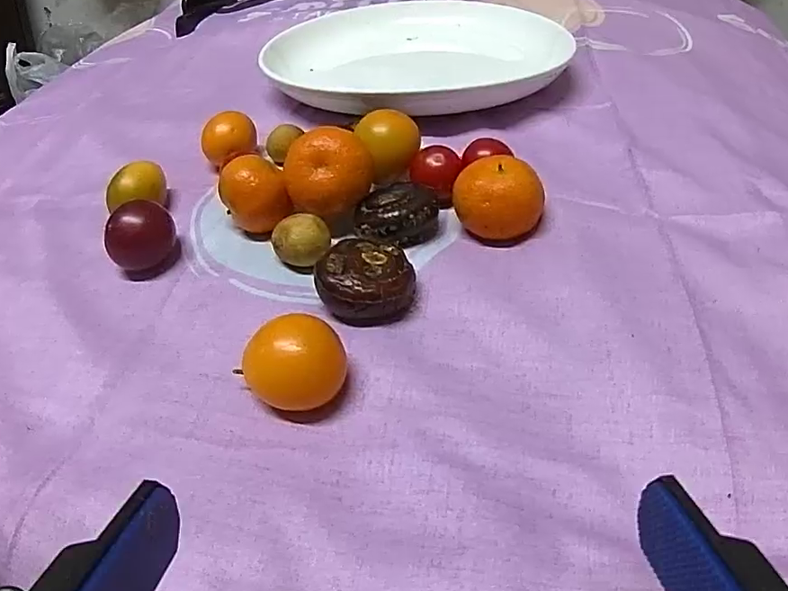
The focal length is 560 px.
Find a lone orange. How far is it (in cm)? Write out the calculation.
Location: (293, 362)
Endpoints: (259, 327), (333, 401)
Apparent size = √((333 - 259)² + (401 - 327)²) = 105 px
Physical size ≈ 3.7 cm
Depth = focal length · physical size / apparent size = 560 · 3.7 / 105 = 19.7 cm
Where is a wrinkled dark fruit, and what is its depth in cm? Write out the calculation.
Location: (364, 280)
Endpoints: (314, 288), (416, 273)
Apparent size = √((416 - 314)² + (288 - 273)²) = 103 px
Physical size ≈ 4.3 cm
Depth = focal length · physical size / apparent size = 560 · 4.3 / 103 = 23.4 cm
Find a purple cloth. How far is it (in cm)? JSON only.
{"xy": [688, 324], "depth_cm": 21.4}
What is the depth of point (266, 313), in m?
0.24
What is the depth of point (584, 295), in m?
0.23
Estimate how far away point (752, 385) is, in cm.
18.9
